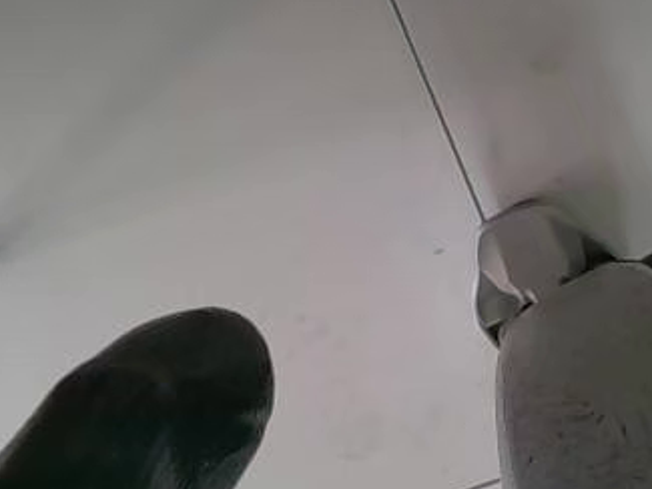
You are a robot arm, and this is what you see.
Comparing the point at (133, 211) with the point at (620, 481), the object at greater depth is the point at (133, 211).
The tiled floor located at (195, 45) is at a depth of 62.1 centimetres.
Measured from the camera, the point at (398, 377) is 63.7 centimetres away.
